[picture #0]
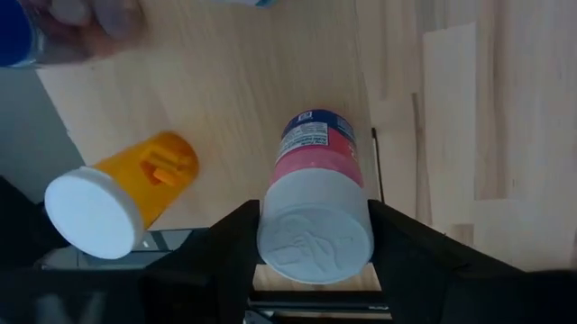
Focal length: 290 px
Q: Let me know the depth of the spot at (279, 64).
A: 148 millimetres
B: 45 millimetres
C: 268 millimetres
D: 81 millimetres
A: A: 148 millimetres
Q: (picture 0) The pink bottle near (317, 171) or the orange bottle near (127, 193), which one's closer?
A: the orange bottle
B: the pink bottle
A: B: the pink bottle
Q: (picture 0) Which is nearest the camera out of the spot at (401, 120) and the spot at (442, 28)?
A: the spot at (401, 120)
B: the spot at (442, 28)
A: B: the spot at (442, 28)
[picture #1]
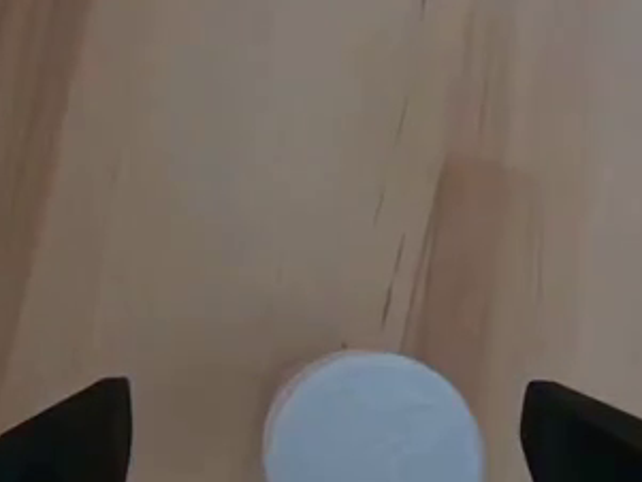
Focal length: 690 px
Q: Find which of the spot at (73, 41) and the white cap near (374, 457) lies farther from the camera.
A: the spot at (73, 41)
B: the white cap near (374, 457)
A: A: the spot at (73, 41)
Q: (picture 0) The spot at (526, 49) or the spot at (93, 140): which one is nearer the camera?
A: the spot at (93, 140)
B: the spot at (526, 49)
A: A: the spot at (93, 140)
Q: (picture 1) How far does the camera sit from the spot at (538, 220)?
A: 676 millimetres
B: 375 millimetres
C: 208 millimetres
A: C: 208 millimetres
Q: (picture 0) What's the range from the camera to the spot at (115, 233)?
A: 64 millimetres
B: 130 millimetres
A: B: 130 millimetres
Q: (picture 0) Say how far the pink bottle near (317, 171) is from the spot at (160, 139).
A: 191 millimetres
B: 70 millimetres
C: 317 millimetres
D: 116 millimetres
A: D: 116 millimetres
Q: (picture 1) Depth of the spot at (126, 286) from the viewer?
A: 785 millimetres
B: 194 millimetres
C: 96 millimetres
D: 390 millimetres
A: B: 194 millimetres
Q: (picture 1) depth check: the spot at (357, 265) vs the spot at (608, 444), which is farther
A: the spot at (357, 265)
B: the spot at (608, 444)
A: A: the spot at (357, 265)
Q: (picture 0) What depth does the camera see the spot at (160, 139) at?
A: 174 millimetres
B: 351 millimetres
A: A: 174 millimetres
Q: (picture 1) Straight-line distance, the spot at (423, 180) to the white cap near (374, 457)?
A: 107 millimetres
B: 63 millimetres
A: A: 107 millimetres
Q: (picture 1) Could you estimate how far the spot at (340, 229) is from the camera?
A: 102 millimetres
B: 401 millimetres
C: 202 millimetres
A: C: 202 millimetres
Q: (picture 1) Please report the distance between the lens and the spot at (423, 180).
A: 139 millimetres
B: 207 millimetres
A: B: 207 millimetres
